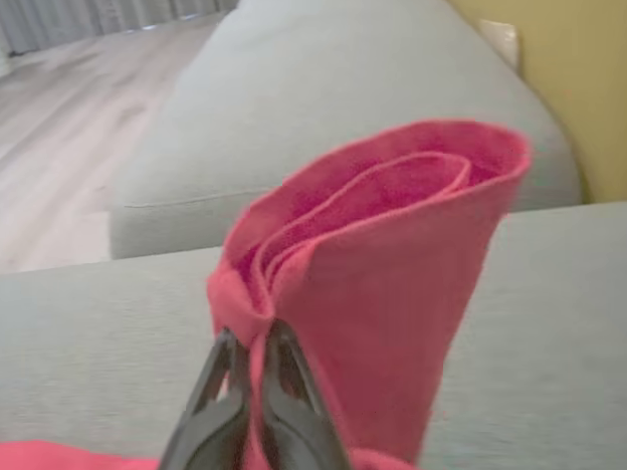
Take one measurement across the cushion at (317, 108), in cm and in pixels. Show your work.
True span ≈ 51.6 cm
Edges: (149, 128), (524, 84)
Apparent span = √((524 − 149)² + (128 − 84)²) = 378 px
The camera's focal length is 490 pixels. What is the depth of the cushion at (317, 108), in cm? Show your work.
Distance = focal length × true span ÷ apparent span = 490 × 51.6 ÷ 378 = 66.9 cm
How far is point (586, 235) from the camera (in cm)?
33.2
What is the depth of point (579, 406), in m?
0.23
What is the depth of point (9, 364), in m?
0.34
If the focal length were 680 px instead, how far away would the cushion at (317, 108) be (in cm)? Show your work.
Distance = focal length × true span ÷ apparent span = 680 × 51.6 ÷ 378 = 92.8 cm
